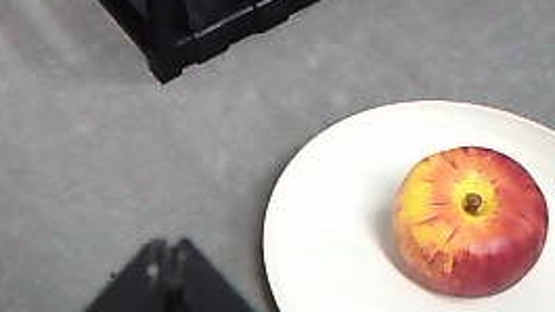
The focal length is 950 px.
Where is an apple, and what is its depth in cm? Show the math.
Location: (472, 212)
Edges: (394, 221), (547, 221)
Apparent size = 547 - 394 = 153 px
Actual size ≈ 7.3 cm
Distance = focal length * actual size / apparent size = 950 * 7.3 / 153 = 45.3 cm
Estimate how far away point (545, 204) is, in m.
0.48
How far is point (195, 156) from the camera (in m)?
0.56
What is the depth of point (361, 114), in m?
0.55
